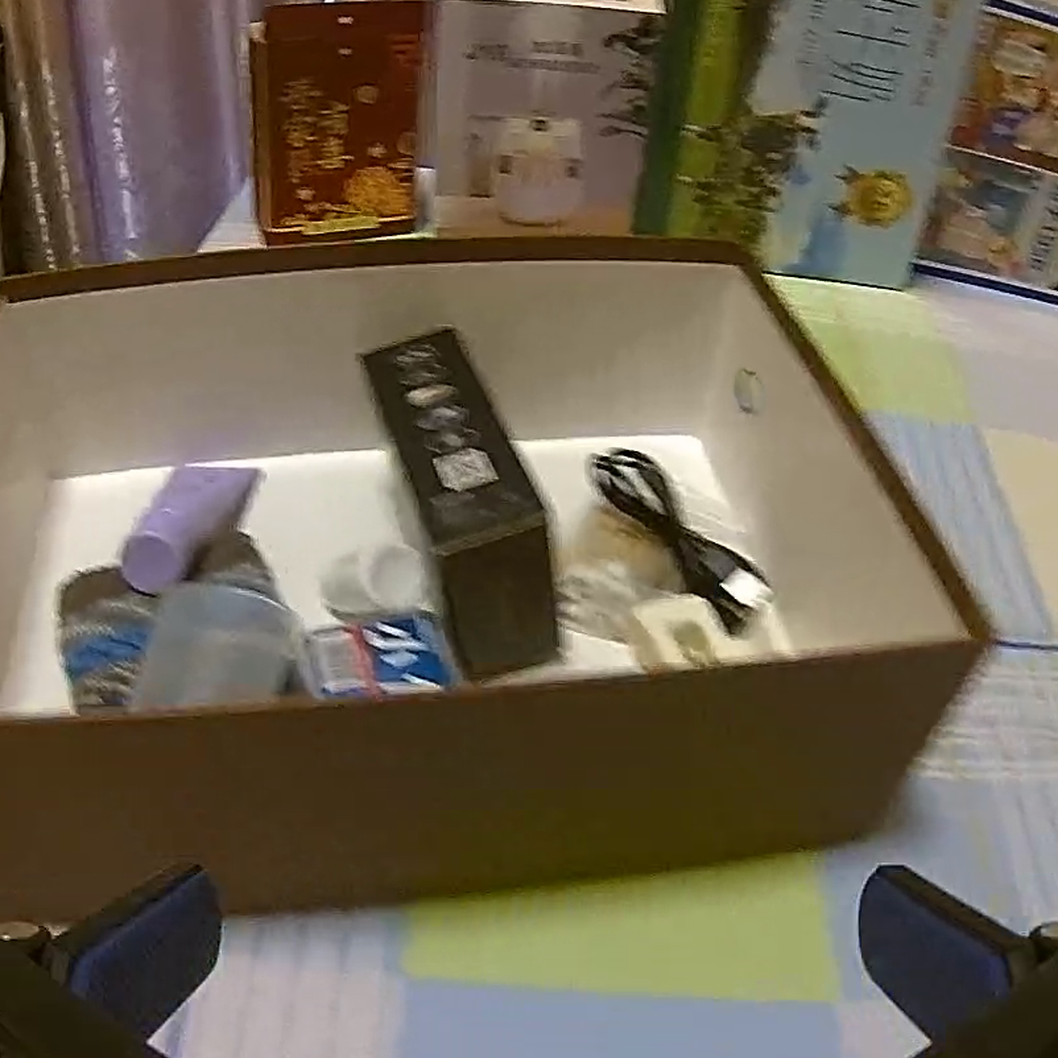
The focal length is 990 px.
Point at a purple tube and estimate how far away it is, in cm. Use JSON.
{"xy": [203, 501], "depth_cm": 39.9}
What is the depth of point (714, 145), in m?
0.561
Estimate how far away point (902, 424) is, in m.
0.533
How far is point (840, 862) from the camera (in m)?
0.344
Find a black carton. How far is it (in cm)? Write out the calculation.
Location: (482, 513)
Endpoints: (417, 519), (531, 483)
Apparent size = sqrt((531 - 417)^2 + (519 - 483)^2) = 120 px
Real size: about 4.2 cm
Depth = focal length * real size / apparent size = 990 * 4.2 / 120 = 34.6 cm
